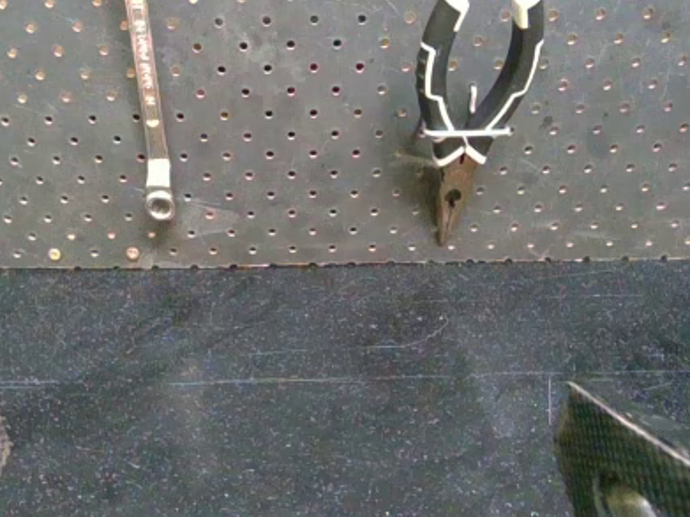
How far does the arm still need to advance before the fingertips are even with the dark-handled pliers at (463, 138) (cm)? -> 22.5 centimeters
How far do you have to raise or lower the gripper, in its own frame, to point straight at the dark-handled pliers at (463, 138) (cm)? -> down 2.8 centimeters
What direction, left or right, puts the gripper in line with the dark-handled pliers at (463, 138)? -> right
